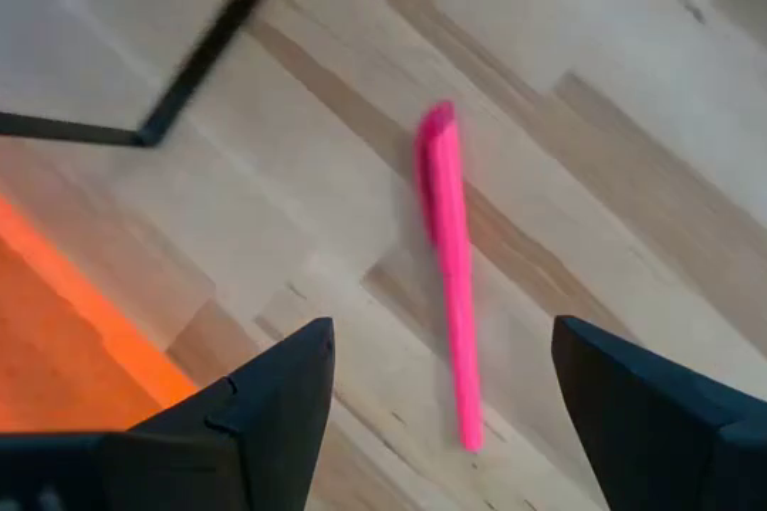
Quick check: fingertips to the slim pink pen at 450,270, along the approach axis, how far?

70 millimetres

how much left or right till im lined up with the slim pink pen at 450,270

right: 7 millimetres

